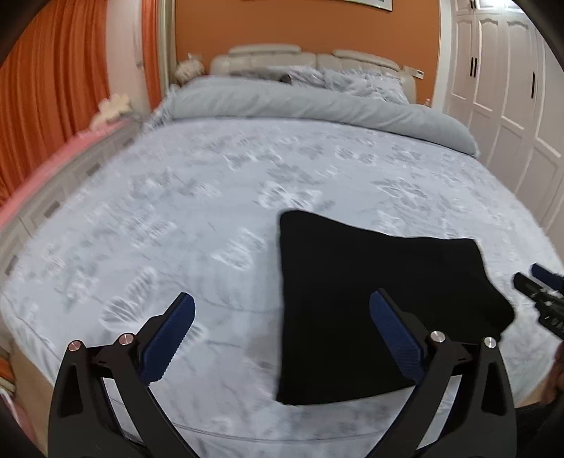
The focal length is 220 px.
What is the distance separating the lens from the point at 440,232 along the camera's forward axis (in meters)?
0.341

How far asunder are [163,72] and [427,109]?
6.845 feet

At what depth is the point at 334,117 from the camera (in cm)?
86.3

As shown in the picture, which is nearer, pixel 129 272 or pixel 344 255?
pixel 344 255

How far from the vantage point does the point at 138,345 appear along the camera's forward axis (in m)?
0.060

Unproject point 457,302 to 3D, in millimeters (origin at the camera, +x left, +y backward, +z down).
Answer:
(-210, -182, 88)

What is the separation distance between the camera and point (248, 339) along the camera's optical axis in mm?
212

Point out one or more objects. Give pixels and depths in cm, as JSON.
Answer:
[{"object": "butterfly-print bed cover", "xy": [212, 218], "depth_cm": 36.3}, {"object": "black pants", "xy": [388, 261], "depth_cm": 23.5}]

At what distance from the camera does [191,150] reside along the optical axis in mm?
608

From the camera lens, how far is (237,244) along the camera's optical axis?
319 mm

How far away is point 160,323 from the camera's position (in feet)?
0.247

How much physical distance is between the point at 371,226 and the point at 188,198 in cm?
35.2

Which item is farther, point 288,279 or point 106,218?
point 106,218

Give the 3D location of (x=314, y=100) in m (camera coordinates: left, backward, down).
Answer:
(-0.157, -0.864, -0.589)

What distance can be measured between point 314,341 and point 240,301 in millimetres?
112

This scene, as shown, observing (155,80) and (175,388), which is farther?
(155,80)

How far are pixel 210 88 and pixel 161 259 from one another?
40.05 inches

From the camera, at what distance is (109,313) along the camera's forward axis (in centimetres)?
21.2
